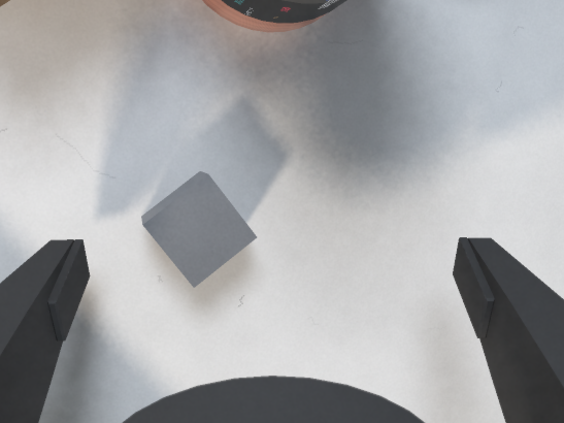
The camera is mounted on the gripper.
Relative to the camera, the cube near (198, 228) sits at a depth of 171 mm.
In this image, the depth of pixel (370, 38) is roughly 199 mm.
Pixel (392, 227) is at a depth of 206 mm.
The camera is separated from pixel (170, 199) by 176 mm.
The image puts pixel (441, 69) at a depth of 205 mm.
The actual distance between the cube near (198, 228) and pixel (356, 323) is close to 66 mm.
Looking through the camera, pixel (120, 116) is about 184 mm away.
